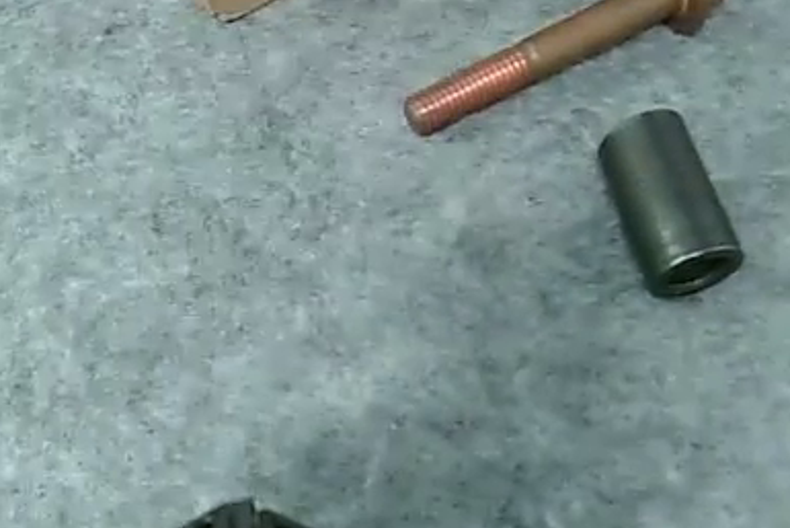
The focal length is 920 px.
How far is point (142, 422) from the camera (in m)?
0.187
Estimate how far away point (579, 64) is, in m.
0.213
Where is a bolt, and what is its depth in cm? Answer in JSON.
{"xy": [571, 35], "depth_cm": 20.5}
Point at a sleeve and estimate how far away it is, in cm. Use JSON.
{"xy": [667, 202], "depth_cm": 18.0}
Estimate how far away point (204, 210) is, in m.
0.207
